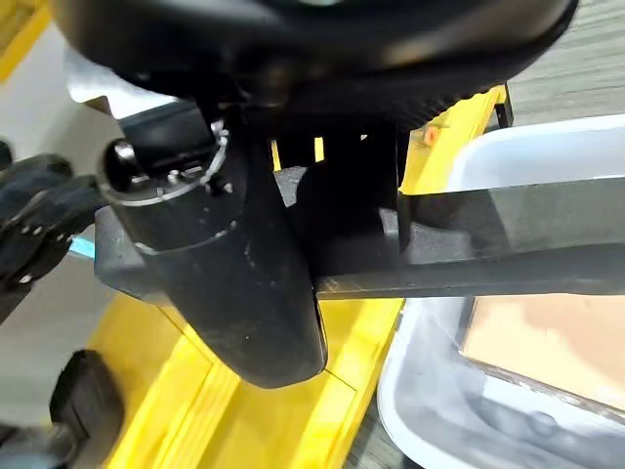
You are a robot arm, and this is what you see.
<question>Of point [249, 199] and point [516, 210], is the latter farther from the camera?</question>
<answer>yep</answer>
<question>Let me know whether point [270, 310] is farther from the camera than 100 mm.</question>
<answer>nope</answer>
<question>Along the viewing direction, how far away is point [171, 149]? Tell me briefly.</question>
<answer>About 52 mm from the camera.</answer>
<question>Based on this photo, what's the distance between point [516, 210] and point [117, 141]? Tell me briefly.</question>
<answer>~92 mm</answer>
<question>Give me the depth of point [243, 282]. Tell me briefly.</question>
<answer>61 mm, roughly.</answer>
